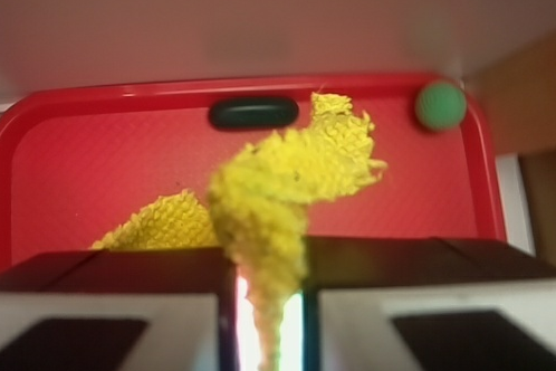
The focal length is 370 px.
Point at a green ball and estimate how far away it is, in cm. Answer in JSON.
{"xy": [440, 107], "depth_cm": 28.4}
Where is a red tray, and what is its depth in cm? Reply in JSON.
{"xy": [77, 158], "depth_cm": 27.3}
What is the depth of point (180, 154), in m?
0.28
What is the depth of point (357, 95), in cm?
29.4
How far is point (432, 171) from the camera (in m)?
0.29
